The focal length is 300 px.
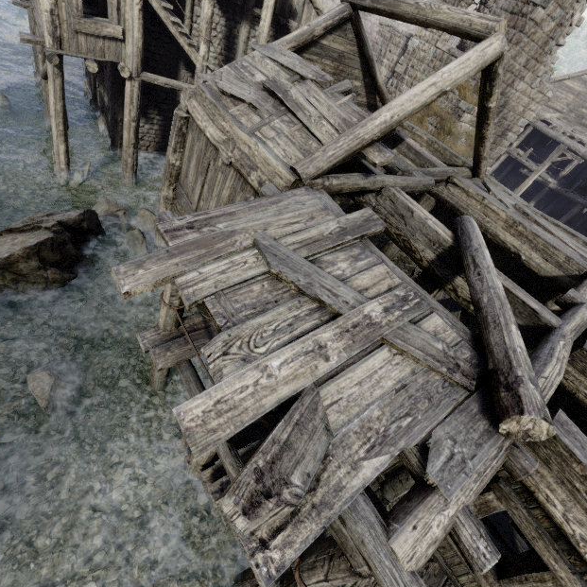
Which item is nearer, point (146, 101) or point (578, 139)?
point (146, 101)

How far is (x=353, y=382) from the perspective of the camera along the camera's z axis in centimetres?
329

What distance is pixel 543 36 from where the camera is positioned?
1367cm

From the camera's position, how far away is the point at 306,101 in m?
6.50

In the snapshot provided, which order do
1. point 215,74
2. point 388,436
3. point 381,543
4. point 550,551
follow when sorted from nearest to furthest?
point 381,543, point 388,436, point 550,551, point 215,74

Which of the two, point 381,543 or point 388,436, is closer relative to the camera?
point 381,543

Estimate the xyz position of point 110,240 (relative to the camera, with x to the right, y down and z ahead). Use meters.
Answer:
(-6.50, -1.87, 10.69)

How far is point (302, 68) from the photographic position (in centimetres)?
711

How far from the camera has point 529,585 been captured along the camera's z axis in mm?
3941

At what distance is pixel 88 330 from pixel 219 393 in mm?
7386

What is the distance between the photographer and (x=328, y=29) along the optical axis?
28.3ft

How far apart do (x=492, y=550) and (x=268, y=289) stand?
3300 millimetres

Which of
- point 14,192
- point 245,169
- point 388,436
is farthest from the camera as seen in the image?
point 14,192

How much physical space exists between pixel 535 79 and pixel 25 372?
2429cm

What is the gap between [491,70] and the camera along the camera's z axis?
21.7 ft

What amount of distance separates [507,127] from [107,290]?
22071mm

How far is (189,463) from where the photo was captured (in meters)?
6.35

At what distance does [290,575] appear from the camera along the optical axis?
3993 millimetres

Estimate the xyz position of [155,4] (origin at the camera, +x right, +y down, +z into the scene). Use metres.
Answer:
(-4.42, -9.27, 9.63)

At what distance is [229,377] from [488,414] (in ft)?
9.27

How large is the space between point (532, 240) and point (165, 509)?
36.4 ft

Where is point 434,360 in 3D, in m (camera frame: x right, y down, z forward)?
(1.67, 0.79, 3.59)

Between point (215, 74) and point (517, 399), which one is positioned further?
point (215, 74)
